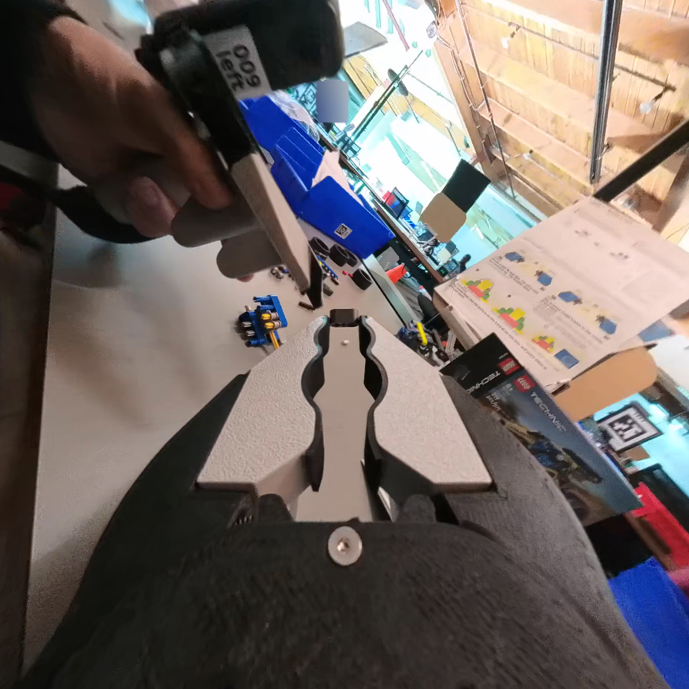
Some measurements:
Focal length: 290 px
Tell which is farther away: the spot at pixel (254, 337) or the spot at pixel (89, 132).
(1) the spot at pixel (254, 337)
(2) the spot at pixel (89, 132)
(1)
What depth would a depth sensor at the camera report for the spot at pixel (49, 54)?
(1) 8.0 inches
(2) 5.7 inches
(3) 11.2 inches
(2)
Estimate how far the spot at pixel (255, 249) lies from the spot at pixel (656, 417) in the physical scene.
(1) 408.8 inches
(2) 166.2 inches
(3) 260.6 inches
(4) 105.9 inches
(3)
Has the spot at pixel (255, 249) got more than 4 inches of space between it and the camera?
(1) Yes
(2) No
(1)
